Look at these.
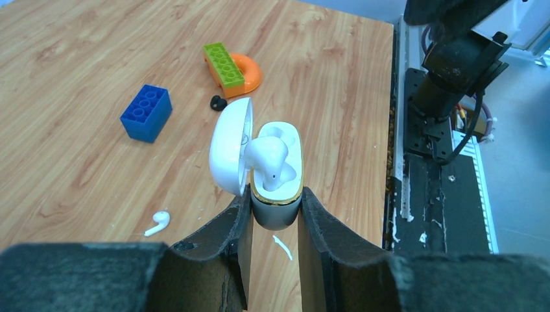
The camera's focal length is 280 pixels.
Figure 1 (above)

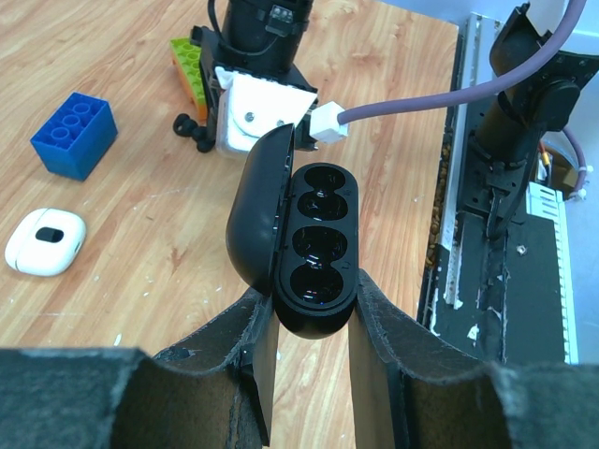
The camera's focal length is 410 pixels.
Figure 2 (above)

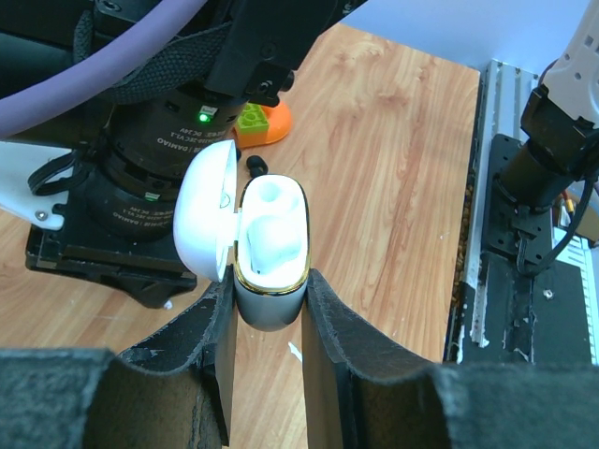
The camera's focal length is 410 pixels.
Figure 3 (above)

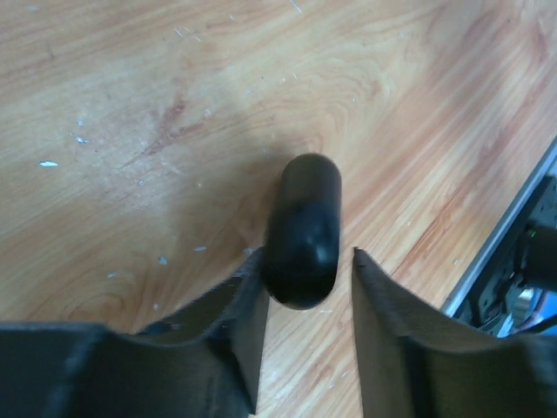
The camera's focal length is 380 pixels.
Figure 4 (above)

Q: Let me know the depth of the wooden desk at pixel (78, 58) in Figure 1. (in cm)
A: 44.4 cm
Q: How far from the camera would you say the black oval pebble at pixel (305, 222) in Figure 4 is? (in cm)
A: 11.2 cm
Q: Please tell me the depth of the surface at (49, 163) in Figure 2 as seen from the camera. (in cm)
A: 34.7 cm
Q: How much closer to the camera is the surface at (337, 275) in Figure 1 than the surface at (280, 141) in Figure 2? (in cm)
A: 7.5 cm
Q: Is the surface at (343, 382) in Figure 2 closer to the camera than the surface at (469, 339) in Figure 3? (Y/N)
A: Y
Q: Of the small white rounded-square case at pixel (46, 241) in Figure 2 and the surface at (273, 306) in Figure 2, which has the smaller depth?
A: The surface at (273, 306) in Figure 2
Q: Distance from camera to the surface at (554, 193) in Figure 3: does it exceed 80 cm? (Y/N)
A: N
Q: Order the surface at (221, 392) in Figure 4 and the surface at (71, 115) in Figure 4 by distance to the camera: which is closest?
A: The surface at (221, 392) in Figure 4
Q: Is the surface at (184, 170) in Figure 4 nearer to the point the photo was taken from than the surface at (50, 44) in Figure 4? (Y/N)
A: N
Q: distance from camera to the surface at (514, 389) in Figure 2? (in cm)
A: 3.2 cm
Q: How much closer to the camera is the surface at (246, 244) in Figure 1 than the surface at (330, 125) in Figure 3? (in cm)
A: 39.7 cm
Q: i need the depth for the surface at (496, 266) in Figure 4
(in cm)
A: 30.8 cm
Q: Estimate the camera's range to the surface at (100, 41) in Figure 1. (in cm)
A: 47.4 cm
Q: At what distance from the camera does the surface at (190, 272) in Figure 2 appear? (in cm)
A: 32.9 cm
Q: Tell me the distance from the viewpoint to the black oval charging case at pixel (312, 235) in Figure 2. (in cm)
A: 12.4 cm
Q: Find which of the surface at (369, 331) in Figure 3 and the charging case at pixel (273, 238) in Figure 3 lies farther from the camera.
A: The charging case at pixel (273, 238) in Figure 3
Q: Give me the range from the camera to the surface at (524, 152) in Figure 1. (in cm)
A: 43.4 cm
